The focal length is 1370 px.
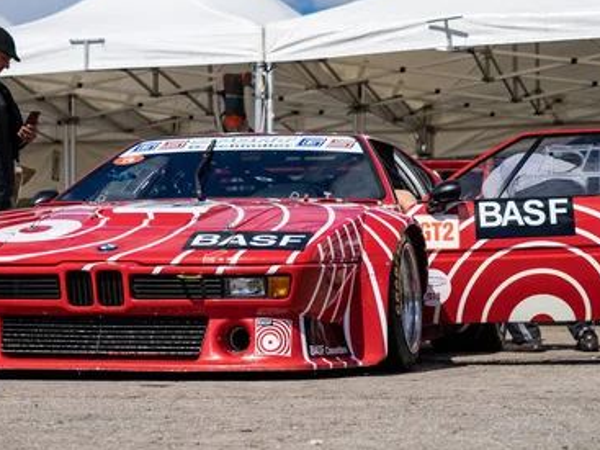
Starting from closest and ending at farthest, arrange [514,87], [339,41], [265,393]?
[265,393] < [339,41] < [514,87]

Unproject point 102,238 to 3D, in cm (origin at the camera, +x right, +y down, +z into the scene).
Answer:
(-79, 5, 546)

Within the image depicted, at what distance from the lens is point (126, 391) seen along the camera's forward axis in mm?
4826

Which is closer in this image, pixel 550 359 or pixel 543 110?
pixel 550 359

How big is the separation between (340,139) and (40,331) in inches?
80.0

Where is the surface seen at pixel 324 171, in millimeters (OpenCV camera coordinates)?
(117, -258, 6543)

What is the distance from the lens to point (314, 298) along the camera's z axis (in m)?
5.27

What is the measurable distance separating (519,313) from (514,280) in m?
0.16

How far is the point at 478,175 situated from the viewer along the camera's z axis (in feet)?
23.7

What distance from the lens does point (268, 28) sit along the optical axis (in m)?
13.7

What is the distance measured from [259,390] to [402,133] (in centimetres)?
1624

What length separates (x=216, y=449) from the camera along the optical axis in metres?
3.30

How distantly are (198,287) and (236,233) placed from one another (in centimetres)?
33

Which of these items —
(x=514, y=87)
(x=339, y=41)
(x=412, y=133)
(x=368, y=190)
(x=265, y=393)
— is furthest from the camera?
(x=412, y=133)

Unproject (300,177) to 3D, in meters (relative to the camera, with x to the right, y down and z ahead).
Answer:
(0.00, -0.22, 6.49)

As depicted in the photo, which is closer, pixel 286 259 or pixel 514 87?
pixel 286 259

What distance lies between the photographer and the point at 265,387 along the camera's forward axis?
5.03 m

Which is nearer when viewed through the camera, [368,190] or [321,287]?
[321,287]

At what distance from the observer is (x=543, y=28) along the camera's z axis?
1261cm

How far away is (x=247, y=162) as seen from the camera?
659 cm

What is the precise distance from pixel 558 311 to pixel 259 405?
2.51 m

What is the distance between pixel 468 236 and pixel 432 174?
175 cm

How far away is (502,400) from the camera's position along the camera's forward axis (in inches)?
178
